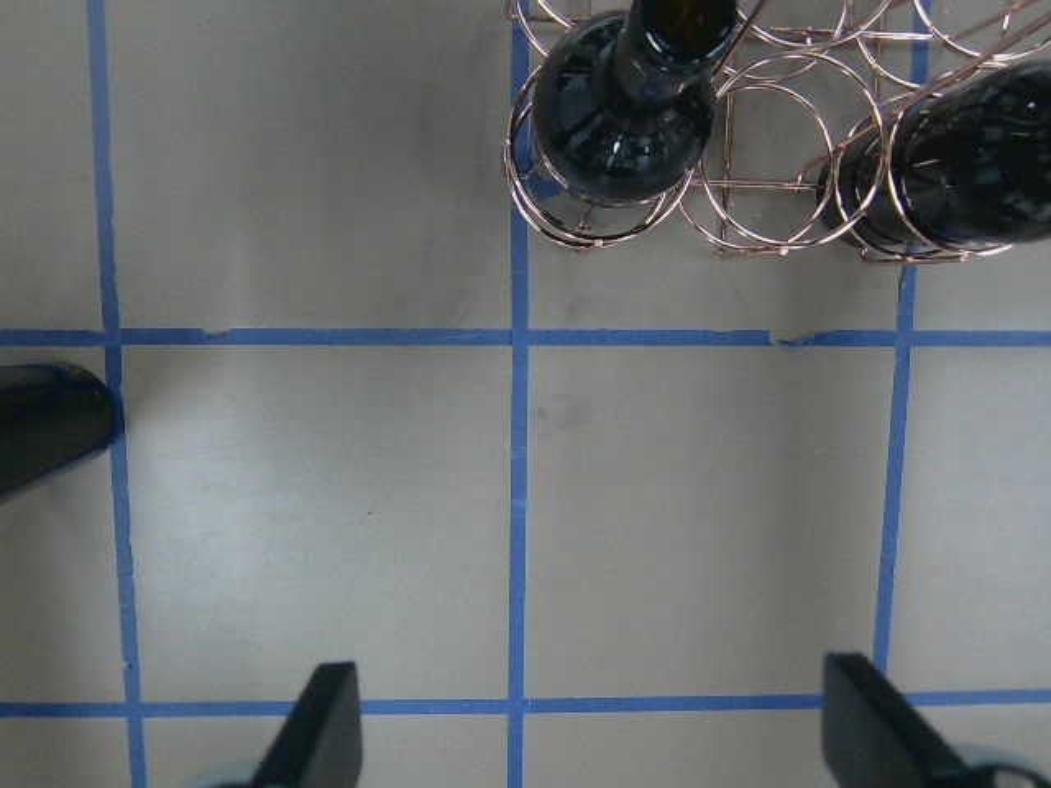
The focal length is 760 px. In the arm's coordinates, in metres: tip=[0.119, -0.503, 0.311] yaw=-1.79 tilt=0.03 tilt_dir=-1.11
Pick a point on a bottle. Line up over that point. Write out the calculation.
Bottle: pixel (621, 97)
Where the gripper would land: (538, 451)
Offset right in the image ≈ 0.023 m
Offset up in the image ≈ 0.150 m
Image right, in the arm's axes = (cos(yaw), sin(yaw)) = (cos(-1.79), sin(-1.79)) = (-0.217, -0.976)
Image up, in the arm's axes = (-sin(yaw), cos(yaw)) = (0.976, -0.217)
Move = offset right × image right + offset up × image up = 0.023 × (-0.217, -0.976) + 0.150 × (0.976, -0.217) = (0.141, -0.055) m
New position = tip + move = (0.119, -0.503) + (0.141, -0.055) = (0.260, -0.558) m
Distance to move = √(0.141² + (-0.055)²) = 0.151 m
Lined up already (within 0.02 m)? 0.151 ≥ 0.02, so no
